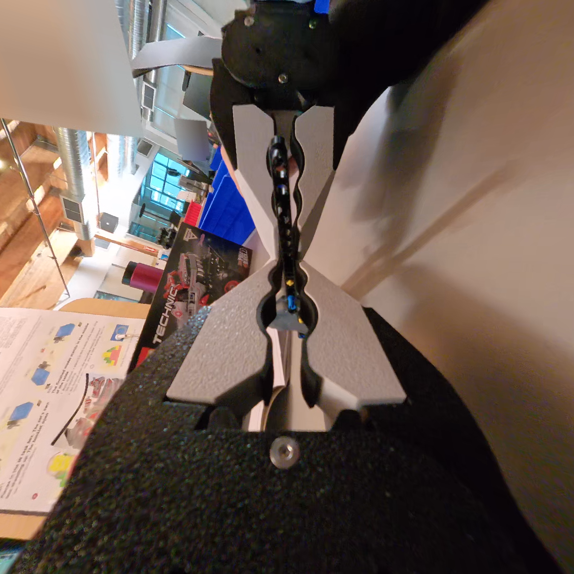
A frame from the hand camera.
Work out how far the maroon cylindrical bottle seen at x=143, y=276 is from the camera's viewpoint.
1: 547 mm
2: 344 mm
1: 547 mm
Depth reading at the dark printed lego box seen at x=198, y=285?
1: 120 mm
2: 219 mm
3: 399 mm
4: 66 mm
3: 399 mm
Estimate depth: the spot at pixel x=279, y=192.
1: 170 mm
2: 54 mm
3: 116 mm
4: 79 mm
3: 116 mm
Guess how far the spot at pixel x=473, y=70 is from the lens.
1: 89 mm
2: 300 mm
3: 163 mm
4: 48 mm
3: 163 mm
